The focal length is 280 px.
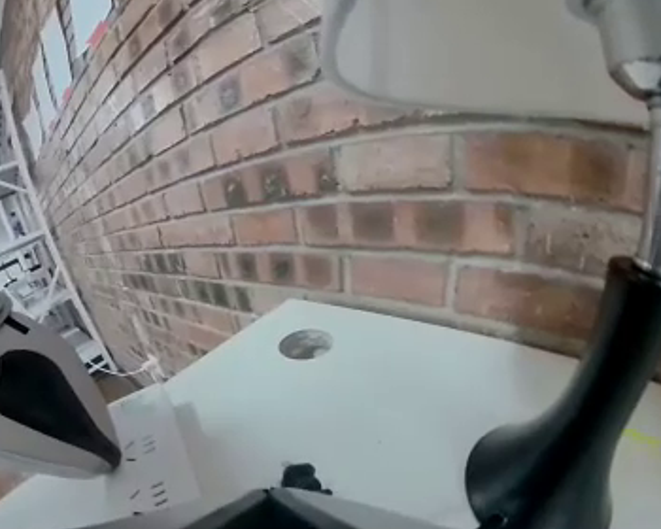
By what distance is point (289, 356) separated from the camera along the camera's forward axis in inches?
11.82

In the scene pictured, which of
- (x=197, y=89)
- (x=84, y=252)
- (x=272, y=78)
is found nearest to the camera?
(x=272, y=78)

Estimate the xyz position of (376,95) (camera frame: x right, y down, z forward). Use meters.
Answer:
(0.047, -0.160, 0.269)

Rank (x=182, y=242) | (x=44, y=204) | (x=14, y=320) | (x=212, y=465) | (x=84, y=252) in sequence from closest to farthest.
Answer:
(x=14, y=320)
(x=212, y=465)
(x=182, y=242)
(x=84, y=252)
(x=44, y=204)

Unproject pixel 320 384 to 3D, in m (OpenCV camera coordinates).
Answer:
(-0.006, 0.101, 0.228)

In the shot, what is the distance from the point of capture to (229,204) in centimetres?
41.4

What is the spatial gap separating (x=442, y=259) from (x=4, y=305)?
0.353 m

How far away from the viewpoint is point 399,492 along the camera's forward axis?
0.131 m

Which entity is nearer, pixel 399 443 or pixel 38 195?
pixel 399 443

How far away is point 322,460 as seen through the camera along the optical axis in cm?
15.4

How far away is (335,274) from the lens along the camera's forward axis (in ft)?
1.181

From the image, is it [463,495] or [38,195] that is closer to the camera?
[463,495]

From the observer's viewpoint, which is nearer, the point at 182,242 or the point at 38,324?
the point at 38,324

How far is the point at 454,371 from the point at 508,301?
9.0 cm

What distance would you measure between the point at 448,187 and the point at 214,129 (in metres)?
0.311

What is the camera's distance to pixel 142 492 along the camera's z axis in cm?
9.9

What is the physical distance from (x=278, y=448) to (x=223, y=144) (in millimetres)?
383

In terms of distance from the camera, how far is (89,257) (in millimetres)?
912

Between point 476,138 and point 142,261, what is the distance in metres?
0.720

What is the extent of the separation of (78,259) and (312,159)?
1348mm

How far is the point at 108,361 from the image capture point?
1.365 meters

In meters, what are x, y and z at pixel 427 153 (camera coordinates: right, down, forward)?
(0.089, -0.102, 0.266)

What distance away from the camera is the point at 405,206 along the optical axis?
0.959 ft
